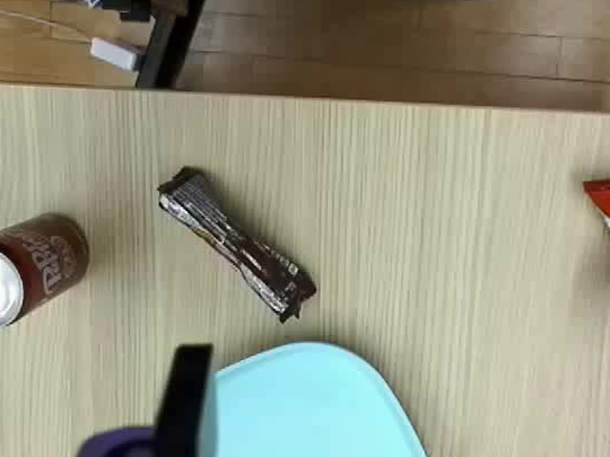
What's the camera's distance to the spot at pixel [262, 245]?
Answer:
55.5 centimetres
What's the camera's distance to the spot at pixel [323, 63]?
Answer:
127.4 centimetres
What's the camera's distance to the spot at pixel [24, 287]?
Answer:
49.9 centimetres
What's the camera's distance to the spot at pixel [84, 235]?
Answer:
59.4 centimetres
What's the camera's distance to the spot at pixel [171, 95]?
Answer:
56.7 centimetres
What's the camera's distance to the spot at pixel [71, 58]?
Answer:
132.7 centimetres
